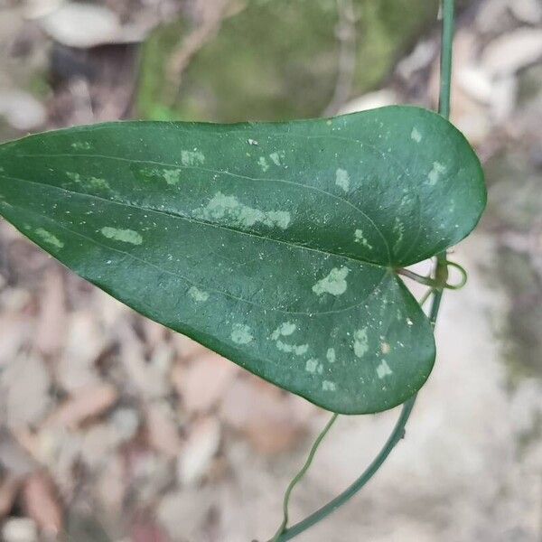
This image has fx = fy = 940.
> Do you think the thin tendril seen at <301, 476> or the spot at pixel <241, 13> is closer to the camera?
The thin tendril seen at <301, 476>
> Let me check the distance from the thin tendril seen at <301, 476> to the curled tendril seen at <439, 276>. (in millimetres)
47 millimetres
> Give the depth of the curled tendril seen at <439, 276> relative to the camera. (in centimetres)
17.0 centimetres
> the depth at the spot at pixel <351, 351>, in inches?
6.3 inches
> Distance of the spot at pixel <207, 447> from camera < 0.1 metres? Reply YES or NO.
NO
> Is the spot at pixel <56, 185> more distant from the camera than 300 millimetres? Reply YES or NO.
NO
